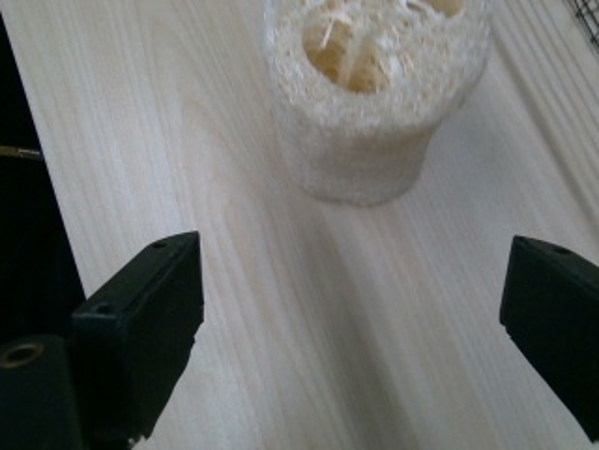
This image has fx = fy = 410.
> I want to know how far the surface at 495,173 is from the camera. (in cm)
17.0 cm
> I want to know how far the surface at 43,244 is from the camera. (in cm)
28.6 cm
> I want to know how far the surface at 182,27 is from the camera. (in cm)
19.2 cm
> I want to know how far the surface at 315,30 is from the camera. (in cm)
10.2 cm
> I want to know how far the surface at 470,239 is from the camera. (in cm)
16.7 cm
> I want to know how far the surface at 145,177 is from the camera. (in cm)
18.2 cm
